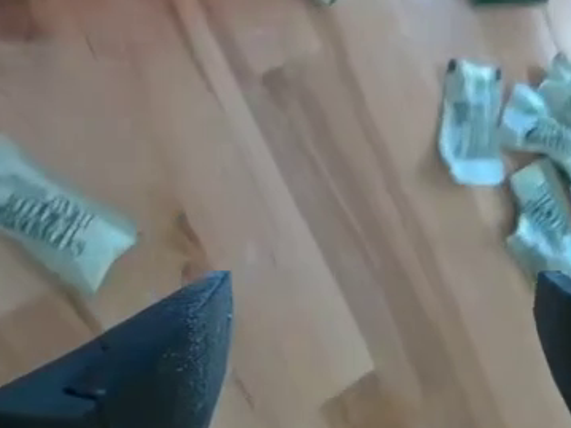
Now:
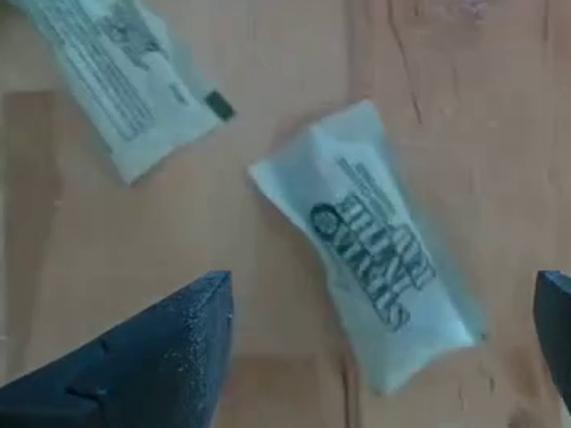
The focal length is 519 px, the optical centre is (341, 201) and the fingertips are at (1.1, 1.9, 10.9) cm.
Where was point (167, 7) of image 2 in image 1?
out of view
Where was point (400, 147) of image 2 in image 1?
[31, 152]
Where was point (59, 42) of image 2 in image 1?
out of view
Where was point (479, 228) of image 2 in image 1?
[105, 177]
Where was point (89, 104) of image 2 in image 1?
out of view
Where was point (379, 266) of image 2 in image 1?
[51, 226]
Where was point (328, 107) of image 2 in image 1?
out of view
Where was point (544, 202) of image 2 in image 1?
[137, 147]
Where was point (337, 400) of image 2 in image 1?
[71, 311]
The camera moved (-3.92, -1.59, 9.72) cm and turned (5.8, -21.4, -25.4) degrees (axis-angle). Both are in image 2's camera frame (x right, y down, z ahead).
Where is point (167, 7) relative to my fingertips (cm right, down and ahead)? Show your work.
In image 1: out of view, so can't triangulate
Estimated depth ~ 12.4 cm
Right of the camera = (x - centre x) * depth / focal length = (167 - 341) * 12.4 / 519 = -4.2 cm
Down from the camera = (y - centre y) * depth / focal length = (7 - 201) * 12.4 / 519 = -4.6 cm
Offset = (right, down, depth) - fingertips = (-4.2, -4.6, 12.4) - (1.1, 1.9, 10.9) = (-5.3, -6.5, 1.5) cm
Between the fingers? no
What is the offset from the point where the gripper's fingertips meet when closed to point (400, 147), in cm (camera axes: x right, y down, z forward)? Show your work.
In image 1: (31, 152)
Lens distortion: small
Corrected for the turn = (31, 152) rotated by (-5.8, 21.4, 25.4) degrees = (283, 134)
Disparity in x = 283 - 400 = -117 px
Pixels from centre = 283 - 341 = -58 px
Depth = (focal length * move right - pixels from centre * move ahead) / disparity = (519 * (-3.92) - (-58) * 9.72) / (-117) = (-2034.48 - (-563.76)) / (-117) = -1470.72 / (-117) = 12.6 cm
Right of the camera = (x - centre x) * depth / focal length = (400 - 341) * 12.6 / 519 = 1.4 cm
Down from the camera = (y - centre y) * depth / focal length = (147 - 201) * 12.6 / 519 = -1.3 cm
Offset = (right, down, depth) - fingertips = (1.4, -1.3, 12.6) - (1.1, 1.9, 10.9) = (0.3, -3.2, 1.7) cm
Between the fingers? no
